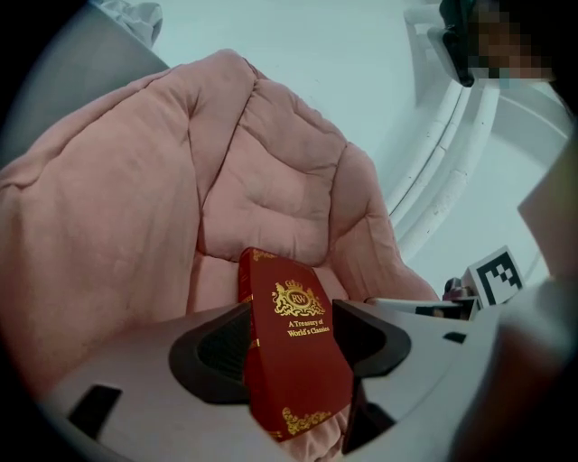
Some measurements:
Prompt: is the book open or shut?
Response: It's shut, with the front cover facing the camera.

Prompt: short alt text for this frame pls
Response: Gripper holding a red hardcover book

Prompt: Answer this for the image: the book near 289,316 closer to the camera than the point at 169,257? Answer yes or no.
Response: no

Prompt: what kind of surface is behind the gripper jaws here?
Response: A pink, padded seat cushion with tufted back and sides.

